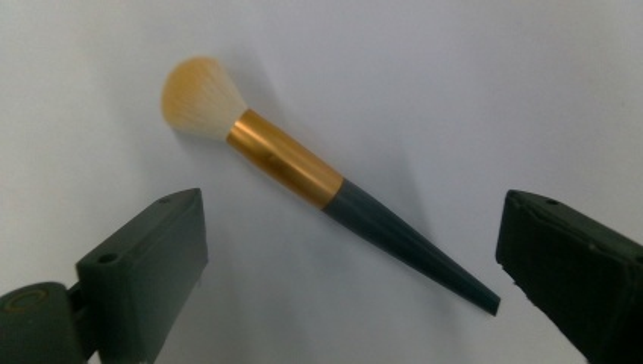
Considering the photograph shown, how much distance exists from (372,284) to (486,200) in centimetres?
6.5

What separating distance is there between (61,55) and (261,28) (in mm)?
82

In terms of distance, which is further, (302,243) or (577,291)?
(302,243)

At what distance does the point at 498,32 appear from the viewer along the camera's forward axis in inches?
5.67

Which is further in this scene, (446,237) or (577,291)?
(446,237)

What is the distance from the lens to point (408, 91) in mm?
144

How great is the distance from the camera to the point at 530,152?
15.1 cm

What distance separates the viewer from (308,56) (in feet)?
0.46

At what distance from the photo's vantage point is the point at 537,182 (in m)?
0.15

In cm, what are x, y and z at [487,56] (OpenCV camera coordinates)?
(7.4, -5.5, 14.5)

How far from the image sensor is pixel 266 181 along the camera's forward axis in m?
0.14

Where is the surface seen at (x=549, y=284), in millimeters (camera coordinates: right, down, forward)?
(53, 24, 76)

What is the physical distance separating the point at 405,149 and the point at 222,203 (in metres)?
0.08

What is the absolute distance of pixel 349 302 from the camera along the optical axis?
15.2 cm

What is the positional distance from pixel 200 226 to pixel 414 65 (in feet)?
0.36

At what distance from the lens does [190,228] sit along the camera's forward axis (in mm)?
83

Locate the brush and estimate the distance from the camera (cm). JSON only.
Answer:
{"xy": [302, 170], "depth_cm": 12.8}

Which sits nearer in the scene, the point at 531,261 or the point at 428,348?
the point at 531,261
